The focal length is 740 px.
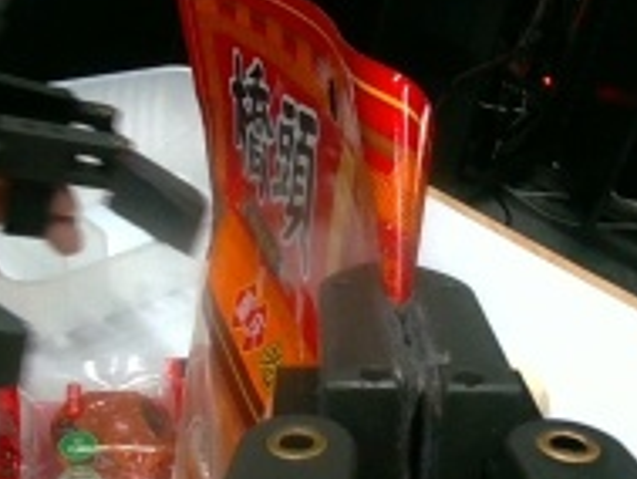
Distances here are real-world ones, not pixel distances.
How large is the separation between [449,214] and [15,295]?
0.385m

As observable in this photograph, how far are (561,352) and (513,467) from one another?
1.488 ft

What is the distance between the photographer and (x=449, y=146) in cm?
186.2

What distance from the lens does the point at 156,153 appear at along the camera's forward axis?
580mm

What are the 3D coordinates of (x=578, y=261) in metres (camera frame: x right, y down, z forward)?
(0.692, 0.060, 1.956)

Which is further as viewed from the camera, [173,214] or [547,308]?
[547,308]

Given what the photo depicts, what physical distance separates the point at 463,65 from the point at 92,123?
155.0cm

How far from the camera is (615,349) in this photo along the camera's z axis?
512 mm

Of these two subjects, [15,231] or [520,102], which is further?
[520,102]

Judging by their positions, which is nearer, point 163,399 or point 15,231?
point 15,231

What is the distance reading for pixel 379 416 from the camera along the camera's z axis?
79 millimetres

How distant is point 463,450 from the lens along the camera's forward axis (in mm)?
78

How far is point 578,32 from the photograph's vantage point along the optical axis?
212.8cm

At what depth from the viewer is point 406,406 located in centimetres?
8.0

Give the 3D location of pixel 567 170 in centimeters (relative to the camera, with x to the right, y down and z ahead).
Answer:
(75.9, -20.7, 225.4)

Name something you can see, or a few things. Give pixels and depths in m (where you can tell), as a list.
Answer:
- packet (92,450): 0.324 m
- bag (288,177)

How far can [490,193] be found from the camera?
2.174 meters

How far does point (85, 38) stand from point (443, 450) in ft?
4.774
